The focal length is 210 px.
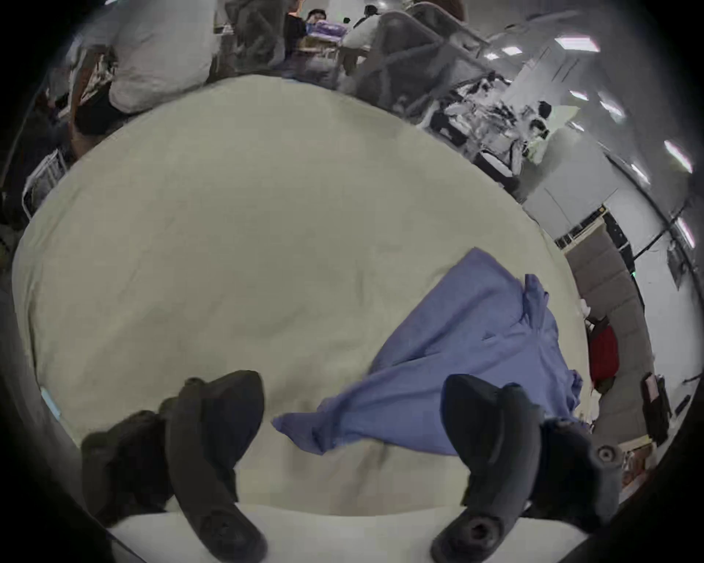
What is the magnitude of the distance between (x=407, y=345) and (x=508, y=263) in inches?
14.45

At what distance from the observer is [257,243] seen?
0.205 metres

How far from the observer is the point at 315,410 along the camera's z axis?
15.2 centimetres

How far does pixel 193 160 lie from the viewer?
22.7 cm

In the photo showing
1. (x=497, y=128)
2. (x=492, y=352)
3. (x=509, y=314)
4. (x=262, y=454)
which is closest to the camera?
(x=262, y=454)

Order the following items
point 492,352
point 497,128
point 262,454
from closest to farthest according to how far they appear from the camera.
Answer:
point 262,454, point 492,352, point 497,128

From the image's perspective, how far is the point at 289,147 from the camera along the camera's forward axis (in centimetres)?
30.7

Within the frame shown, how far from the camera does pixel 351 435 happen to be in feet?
0.497

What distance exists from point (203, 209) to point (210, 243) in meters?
0.058

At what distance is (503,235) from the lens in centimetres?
45.6

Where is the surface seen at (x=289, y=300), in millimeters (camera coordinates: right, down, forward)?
(-59, 17, 190)

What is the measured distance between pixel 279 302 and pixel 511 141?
11.102 ft

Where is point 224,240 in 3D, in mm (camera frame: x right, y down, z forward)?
(-135, -44, 193)

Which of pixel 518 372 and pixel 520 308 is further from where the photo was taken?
pixel 520 308

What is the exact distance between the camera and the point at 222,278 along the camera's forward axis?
175 millimetres

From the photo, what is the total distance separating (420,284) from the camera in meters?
0.256

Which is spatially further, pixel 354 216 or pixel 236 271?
pixel 354 216

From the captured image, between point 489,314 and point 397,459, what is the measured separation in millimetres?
240

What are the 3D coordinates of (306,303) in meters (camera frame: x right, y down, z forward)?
(-0.044, 0.020, 0.194)

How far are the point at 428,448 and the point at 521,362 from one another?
0.751ft

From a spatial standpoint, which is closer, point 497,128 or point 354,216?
point 354,216

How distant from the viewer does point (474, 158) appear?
7.425 ft

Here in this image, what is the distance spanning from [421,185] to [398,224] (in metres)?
0.167
